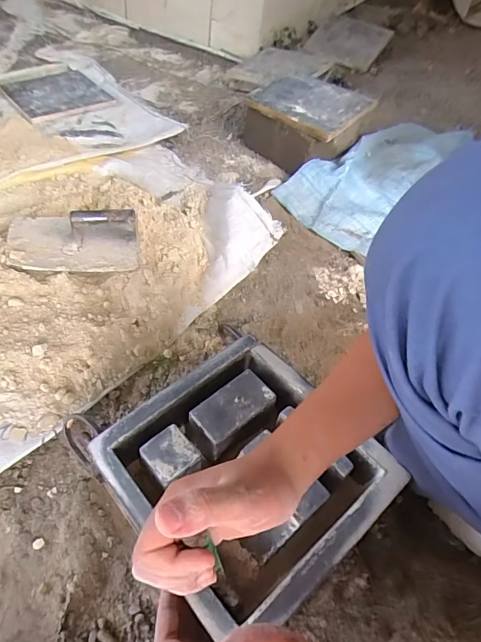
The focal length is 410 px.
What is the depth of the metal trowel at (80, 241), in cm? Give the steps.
Endpoints: (6, 245), (137, 240)
Real size ≈ 22.5 cm
Size in pixels = √((137 - 6)² + (245 - 240)²) = 131 px
Distance = focal length · real size / size in pixels = 410 · 22.5 / 131 = 70.4 cm
